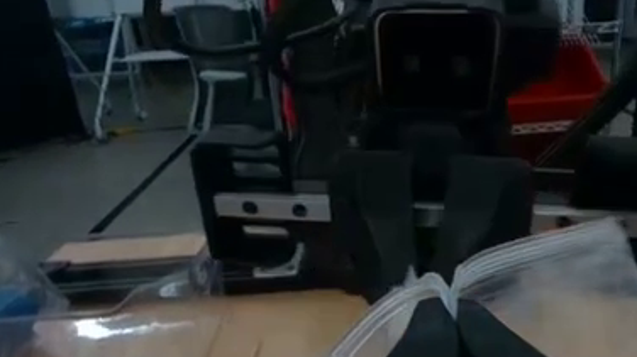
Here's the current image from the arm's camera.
lens-to-spot at column 234, row 100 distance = 3.1 meters
the spot at column 553, row 205 vs the spot at column 63, row 24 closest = The spot at column 553, row 205
depth to the spot at column 200, row 109 = 3.2 meters
less depth (the spot at column 90, row 197 vs the spot at column 173, row 313) = The spot at column 173, row 313
estimated 3D distance, the spot at column 173, row 313 to the spot at column 63, row 24 = 4.8 meters
